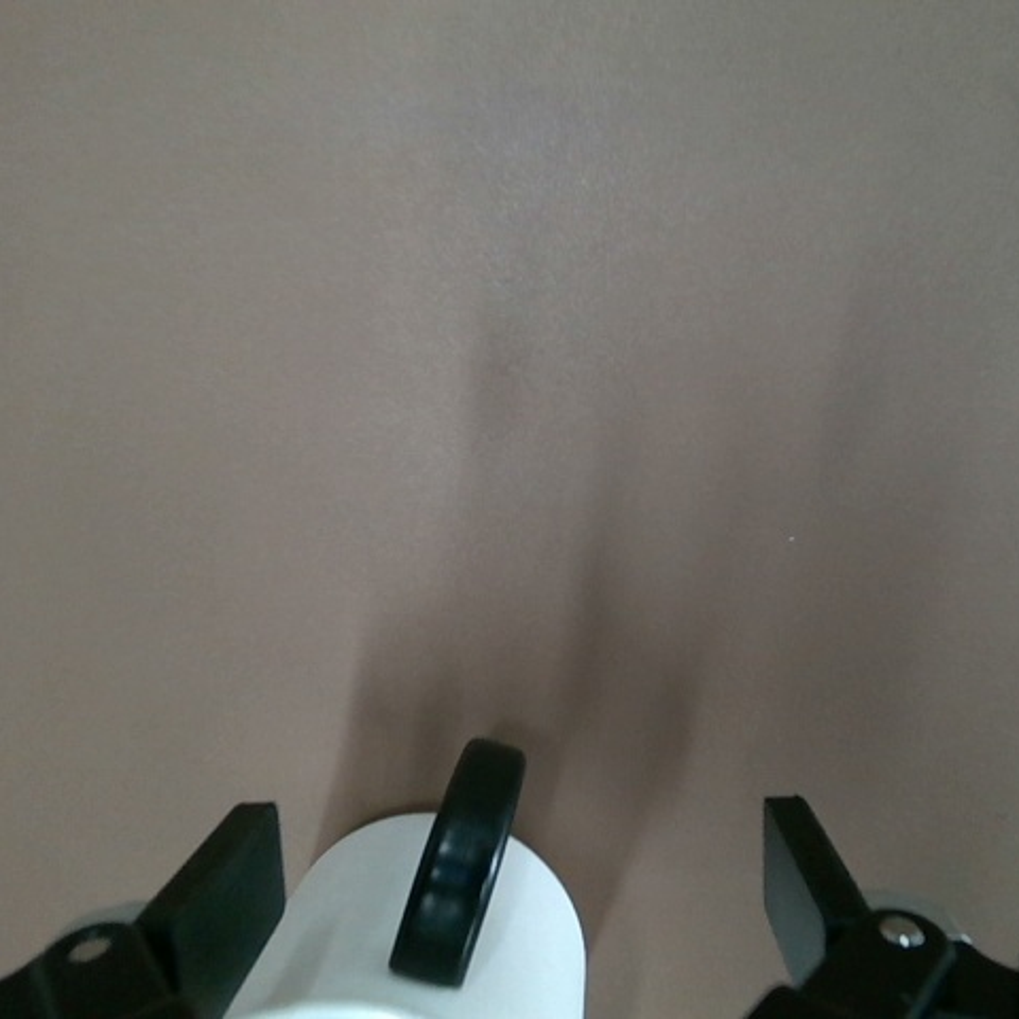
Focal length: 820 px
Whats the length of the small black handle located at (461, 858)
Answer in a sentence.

I'd guess 5.3 centimetres.

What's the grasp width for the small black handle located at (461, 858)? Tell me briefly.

About 1.7 centimetres, judging by the image.

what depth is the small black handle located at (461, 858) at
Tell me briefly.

Roughly 17.8 centimetres from the viewpoint.

